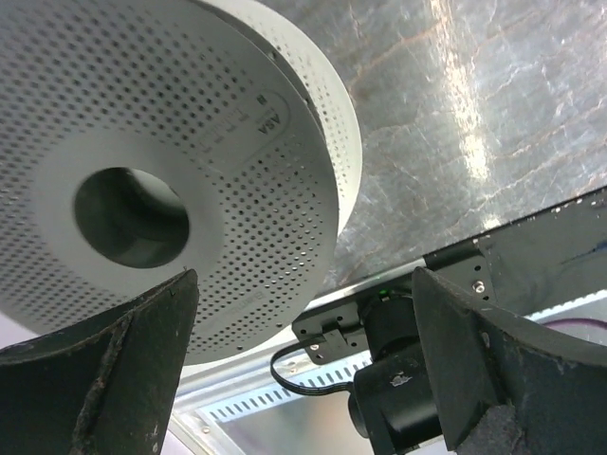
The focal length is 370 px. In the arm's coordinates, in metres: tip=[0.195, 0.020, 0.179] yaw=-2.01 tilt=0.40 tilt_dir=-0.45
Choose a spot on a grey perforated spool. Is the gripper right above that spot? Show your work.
Grey perforated spool: pixel (148, 85)
Spot straight below the gripper: (303, 233)
Error right in the picture ≈ -0.062 m
Error up in the picture ≈ 0.068 m
Picture right, in the arm's axes = (cos(yaw), sin(yaw)) = (cos(-2.01), sin(-2.01)) = (-0.425, -0.905)
Picture up, in the arm's axes = (-sin(yaw), cos(yaw)) = (0.905, -0.425)
Move = error right * picture right + error up * picture up = -0.062 * (-0.425, -0.905) + 0.068 * (0.905, -0.425) = (0.088, 0.027) m
New position = tip + move = (0.195, 0.020) + (0.088, 0.027) = (0.283, 0.047) m
Length of the move = sqrt(0.088^2 + 0.027^2) = 0.092 m
Lined up (within 0.02 m)? 0.092 >= 0.02, so no
